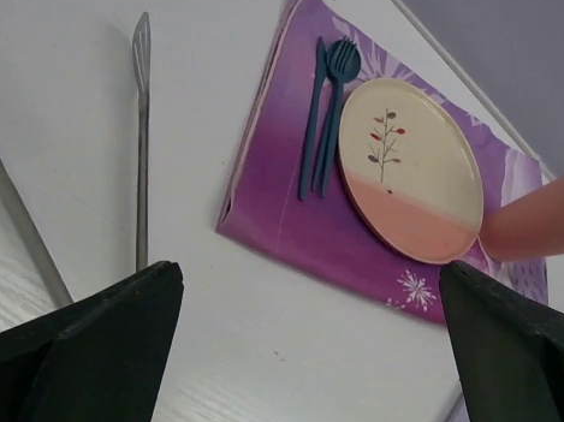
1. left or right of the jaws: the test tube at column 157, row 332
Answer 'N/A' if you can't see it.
N/A
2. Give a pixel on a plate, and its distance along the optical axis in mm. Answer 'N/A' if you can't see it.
column 410, row 170, 497 mm
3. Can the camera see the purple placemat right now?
yes
